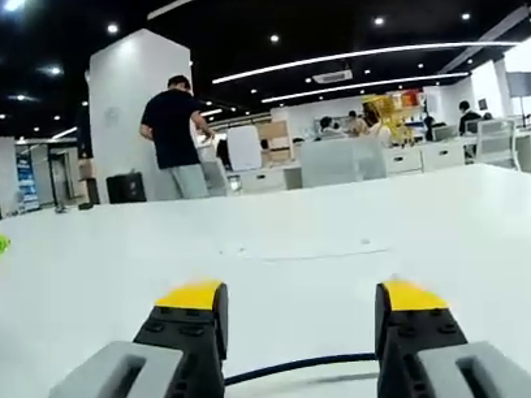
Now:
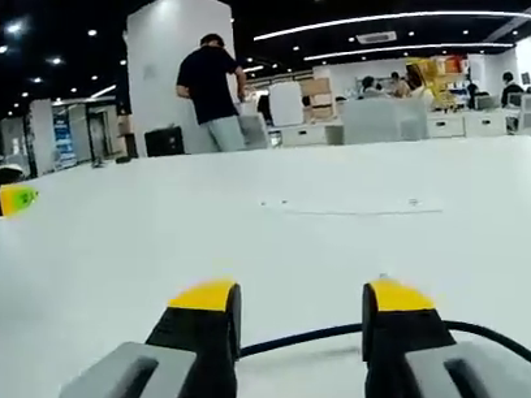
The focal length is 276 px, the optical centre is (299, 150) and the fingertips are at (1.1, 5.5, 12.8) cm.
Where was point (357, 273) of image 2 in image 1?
[325, 314]
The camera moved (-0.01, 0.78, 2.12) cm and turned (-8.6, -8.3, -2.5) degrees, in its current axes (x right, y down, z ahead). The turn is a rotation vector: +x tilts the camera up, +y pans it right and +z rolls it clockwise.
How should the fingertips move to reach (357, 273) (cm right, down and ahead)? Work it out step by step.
Same point in image 1: (325, 314)
Lens distortion: too large to triangulate
Depth by eye ≈ 22.4 cm
Right of the camera ≈ 5.1 cm
Down from the camera ≈ 10.9 cm
Offset = (right, down, depth) − fingertips = (5.1, 10.9, 22.4) − (1.1, 5.5, 12.8) = (4.0, 5.4, 9.6) cm
Is that point where the fingertips would close? no
